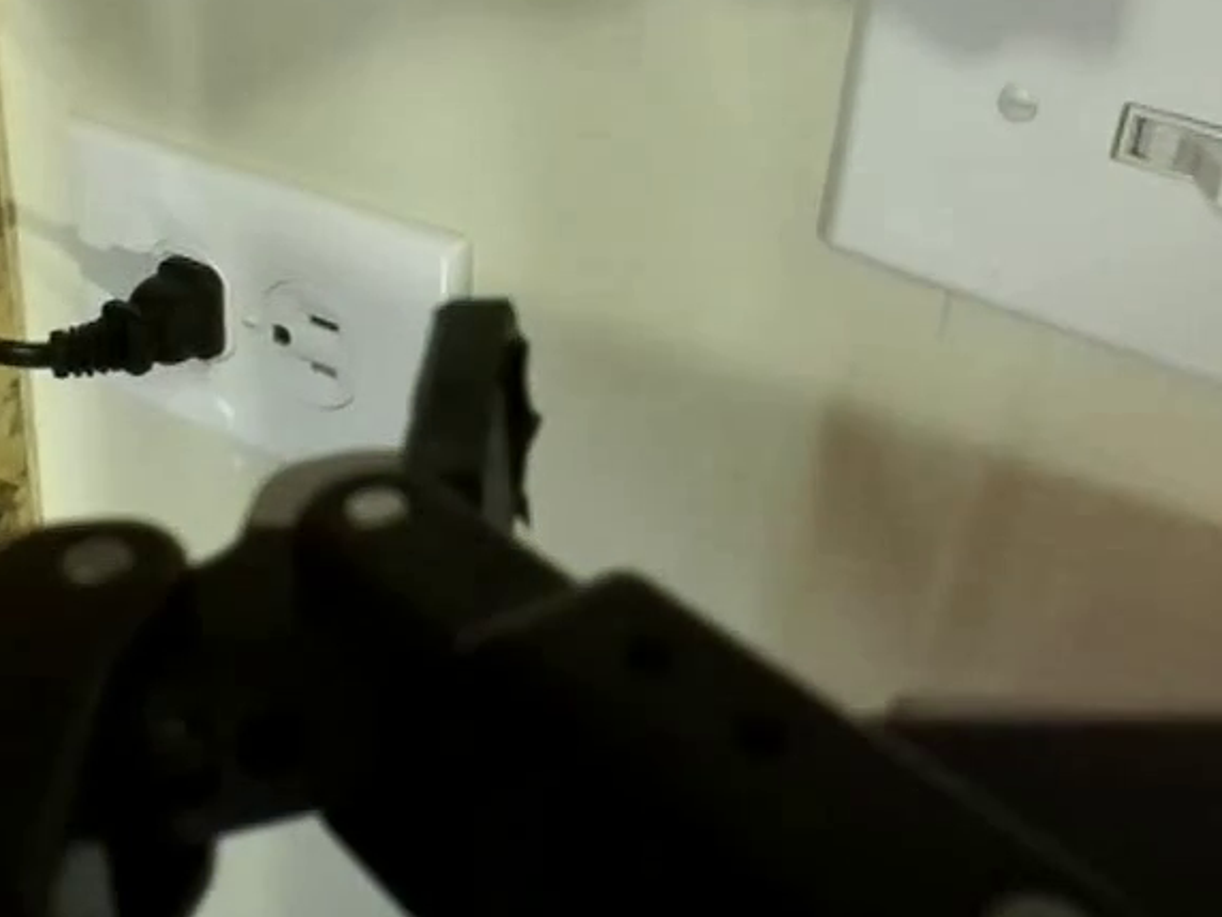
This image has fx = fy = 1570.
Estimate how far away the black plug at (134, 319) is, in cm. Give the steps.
True size ≈ 4.4 cm
Edge pixels: (50, 337), (226, 300)
Apparent size = √((226 − 50)² + (337 − 300)²) = 180 px
Depth = focal length × true size ÷ apparent size = 1570 × 4.4 ÷ 180 = 38.4 cm
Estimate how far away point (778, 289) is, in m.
0.317
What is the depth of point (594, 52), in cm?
31.9
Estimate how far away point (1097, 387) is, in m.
0.289
